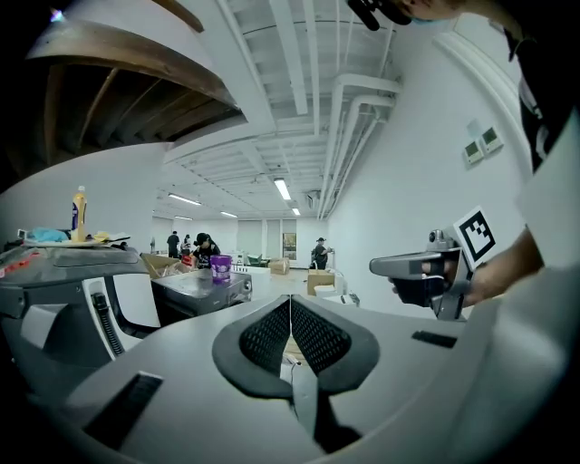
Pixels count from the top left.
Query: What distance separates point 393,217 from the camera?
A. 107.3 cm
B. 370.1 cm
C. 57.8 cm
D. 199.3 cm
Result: A
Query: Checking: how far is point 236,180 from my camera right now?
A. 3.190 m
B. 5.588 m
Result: A
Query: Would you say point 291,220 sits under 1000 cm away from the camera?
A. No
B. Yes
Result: B
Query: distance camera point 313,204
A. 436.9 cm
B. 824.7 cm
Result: A
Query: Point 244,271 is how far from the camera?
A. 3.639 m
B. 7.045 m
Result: A
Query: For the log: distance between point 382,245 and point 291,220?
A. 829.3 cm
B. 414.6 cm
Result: B
